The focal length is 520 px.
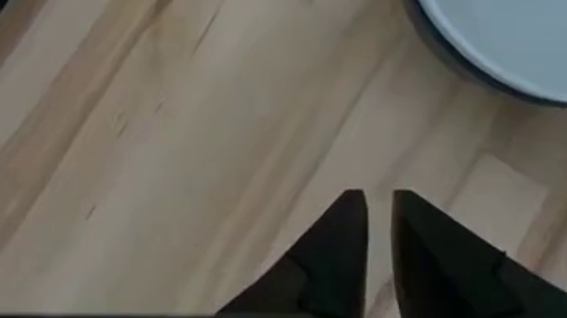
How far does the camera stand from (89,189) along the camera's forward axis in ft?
0.901

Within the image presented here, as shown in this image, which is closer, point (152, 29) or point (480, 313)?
point (480, 313)

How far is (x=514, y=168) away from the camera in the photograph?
0.269 meters

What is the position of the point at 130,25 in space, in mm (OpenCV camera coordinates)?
(-78, -69, 275)

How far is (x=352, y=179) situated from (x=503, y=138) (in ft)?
0.276

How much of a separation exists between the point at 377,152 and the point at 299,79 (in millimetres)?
55

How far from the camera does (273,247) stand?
27.2 cm

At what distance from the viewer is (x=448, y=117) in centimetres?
27.0

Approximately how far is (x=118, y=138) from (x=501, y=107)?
200 millimetres

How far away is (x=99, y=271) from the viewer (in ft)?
0.898

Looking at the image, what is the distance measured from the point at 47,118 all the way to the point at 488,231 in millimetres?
234

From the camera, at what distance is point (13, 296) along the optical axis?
27.5 cm

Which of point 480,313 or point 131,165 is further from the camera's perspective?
point 131,165

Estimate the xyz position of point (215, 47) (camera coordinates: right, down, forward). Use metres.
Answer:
(-0.034, -0.058, 0.274)

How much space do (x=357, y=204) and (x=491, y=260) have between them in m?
0.030

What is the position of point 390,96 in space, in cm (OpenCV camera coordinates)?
(5.7, -3.3, 27.1)

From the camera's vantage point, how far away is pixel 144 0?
0.275 m

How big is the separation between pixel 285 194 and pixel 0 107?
0.489ft

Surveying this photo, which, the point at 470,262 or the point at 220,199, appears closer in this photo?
the point at 470,262

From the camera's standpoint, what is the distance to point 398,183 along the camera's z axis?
27.0 cm

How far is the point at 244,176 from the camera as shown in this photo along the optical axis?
0.272 meters
